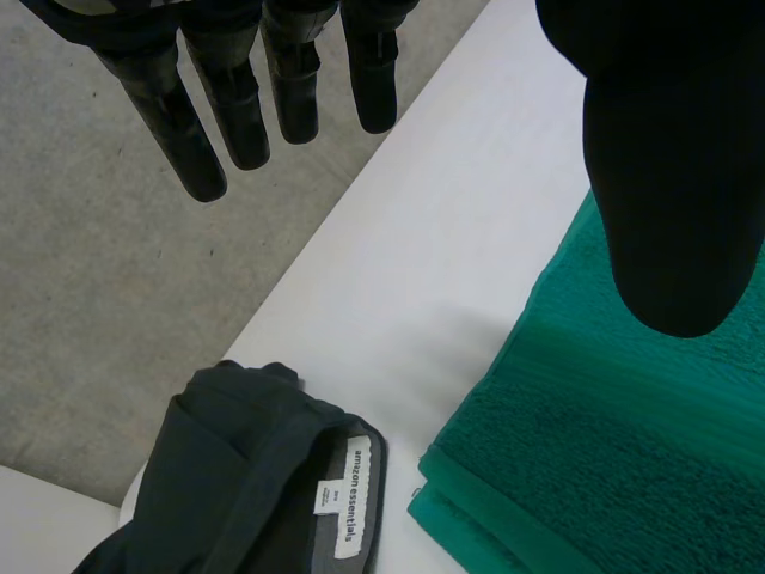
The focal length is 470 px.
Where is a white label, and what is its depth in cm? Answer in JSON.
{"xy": [330, 499], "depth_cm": 28.0}
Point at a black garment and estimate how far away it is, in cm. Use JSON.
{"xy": [245, 445], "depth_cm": 32.3}
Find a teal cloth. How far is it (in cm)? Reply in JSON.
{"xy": [604, 453], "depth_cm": 19.7}
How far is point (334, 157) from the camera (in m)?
0.701
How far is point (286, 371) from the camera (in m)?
0.401
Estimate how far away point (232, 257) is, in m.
0.659
